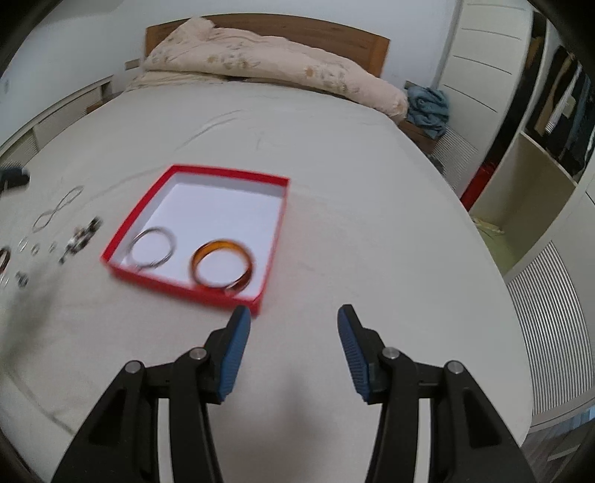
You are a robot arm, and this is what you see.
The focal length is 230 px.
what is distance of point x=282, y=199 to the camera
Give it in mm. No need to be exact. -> 354 millimetres.
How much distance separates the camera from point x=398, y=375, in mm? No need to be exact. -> 63 millimetres.
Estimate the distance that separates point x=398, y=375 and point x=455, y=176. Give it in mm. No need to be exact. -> 1582 millimetres.
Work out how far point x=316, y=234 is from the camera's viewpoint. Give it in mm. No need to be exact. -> 328 millimetres.
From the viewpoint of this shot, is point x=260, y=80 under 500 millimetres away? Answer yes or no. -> No.
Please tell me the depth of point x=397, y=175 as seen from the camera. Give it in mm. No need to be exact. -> 525 millimetres.
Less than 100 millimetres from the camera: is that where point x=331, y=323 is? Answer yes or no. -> No.
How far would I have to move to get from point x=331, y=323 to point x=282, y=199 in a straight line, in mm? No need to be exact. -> 205 millimetres.
